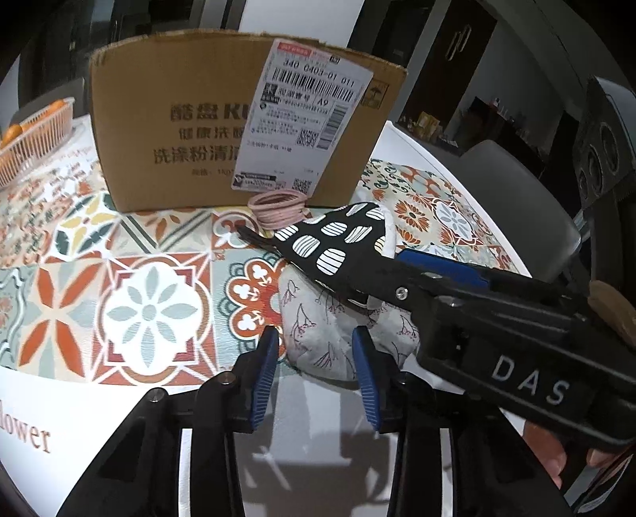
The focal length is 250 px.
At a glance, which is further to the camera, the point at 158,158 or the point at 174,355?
the point at 158,158

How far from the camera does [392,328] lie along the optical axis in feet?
0.47

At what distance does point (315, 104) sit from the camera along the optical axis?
0.471 feet

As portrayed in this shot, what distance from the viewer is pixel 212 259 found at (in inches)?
6.64

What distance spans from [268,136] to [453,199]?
13.45 inches

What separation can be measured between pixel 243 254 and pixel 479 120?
3146 mm

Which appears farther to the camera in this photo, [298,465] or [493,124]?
[493,124]

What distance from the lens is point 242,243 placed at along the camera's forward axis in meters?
0.18

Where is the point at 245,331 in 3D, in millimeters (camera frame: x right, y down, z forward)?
(-43, 38, 144)

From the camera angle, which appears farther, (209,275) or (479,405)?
(209,275)

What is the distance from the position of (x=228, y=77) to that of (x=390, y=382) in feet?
0.60

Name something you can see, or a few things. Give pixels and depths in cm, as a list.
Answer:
- grey chair (517, 187): 37.1 cm
- tall open cardboard box (179, 139): 13.6 cm

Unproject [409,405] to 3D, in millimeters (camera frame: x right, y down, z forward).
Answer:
(30, 43, 66)

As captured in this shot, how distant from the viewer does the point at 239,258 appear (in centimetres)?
17.5

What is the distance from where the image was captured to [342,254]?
14.0 cm

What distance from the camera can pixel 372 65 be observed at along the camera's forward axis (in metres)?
0.12

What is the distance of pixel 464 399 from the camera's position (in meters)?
0.07

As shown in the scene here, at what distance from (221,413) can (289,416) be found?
7.1 centimetres
